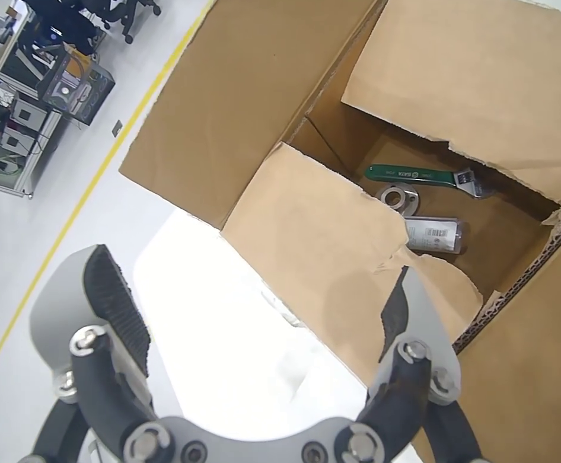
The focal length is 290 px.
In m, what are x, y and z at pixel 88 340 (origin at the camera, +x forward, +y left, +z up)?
(0.073, 0.055, -0.031)

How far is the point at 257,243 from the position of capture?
0.938ft

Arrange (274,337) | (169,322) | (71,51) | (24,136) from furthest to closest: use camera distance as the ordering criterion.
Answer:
(24,136) > (71,51) > (169,322) > (274,337)

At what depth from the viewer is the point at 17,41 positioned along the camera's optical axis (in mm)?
2033

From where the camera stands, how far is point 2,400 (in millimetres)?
2207

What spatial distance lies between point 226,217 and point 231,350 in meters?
0.258

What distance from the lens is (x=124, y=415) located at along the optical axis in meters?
0.060

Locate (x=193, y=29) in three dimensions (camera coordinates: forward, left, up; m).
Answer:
(1.907, 0.578, 1.345)

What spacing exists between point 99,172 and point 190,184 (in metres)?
2.264

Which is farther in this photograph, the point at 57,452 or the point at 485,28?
the point at 485,28

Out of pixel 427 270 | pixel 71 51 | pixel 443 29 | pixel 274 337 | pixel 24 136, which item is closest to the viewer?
pixel 427 270

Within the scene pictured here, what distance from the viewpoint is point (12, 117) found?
7.738 feet

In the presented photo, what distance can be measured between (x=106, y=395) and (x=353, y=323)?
190 millimetres

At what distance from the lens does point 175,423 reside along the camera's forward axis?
0.057 m

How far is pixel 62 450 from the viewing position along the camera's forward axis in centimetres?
6.2

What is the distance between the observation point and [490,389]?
16.5cm

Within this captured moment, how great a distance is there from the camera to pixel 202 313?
513 mm

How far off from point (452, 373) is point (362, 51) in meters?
0.302

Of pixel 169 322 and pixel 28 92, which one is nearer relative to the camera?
pixel 169 322

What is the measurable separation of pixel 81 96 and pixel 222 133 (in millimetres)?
2745

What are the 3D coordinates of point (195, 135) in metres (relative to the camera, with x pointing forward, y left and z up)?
(0.283, 0.084, 0.095)

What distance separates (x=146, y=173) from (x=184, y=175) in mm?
38

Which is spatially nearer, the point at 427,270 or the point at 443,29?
the point at 427,270
